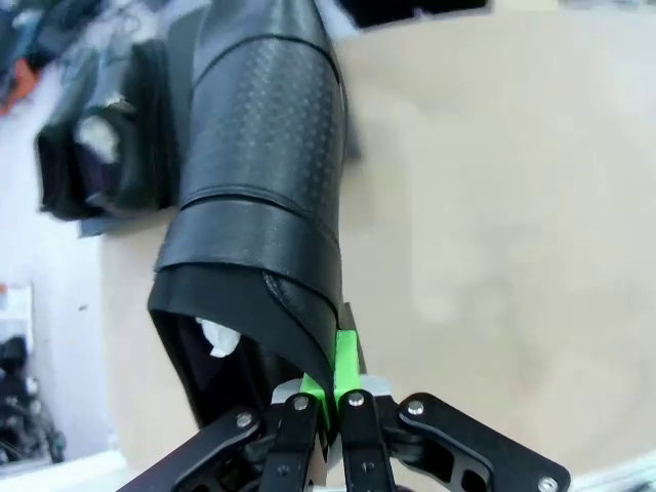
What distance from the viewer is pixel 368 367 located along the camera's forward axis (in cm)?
39.8

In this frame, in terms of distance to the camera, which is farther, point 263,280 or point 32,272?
point 32,272

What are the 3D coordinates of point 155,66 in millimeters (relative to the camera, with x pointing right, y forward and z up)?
(-232, 410, 244)

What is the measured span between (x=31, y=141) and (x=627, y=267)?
350.2cm

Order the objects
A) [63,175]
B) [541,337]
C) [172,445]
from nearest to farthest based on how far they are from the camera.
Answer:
[541,337]
[63,175]
[172,445]

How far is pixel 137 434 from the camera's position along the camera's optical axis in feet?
1.551

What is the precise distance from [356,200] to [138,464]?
1.701 feet

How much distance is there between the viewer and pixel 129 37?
1.313 feet

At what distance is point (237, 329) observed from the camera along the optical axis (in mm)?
103

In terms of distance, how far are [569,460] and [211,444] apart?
42.0 cm

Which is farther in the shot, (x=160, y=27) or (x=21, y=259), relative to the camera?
(x=21, y=259)

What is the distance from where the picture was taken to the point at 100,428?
5.280 feet

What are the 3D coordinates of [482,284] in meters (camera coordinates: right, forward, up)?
(0.161, 0.376, -0.035)

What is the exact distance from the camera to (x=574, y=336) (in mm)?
337

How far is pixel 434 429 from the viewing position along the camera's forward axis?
0.088m

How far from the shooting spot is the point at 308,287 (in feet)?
0.371

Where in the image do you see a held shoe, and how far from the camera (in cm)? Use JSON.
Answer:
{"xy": [268, 174], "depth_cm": 11.9}

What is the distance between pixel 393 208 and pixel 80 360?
6.891 feet
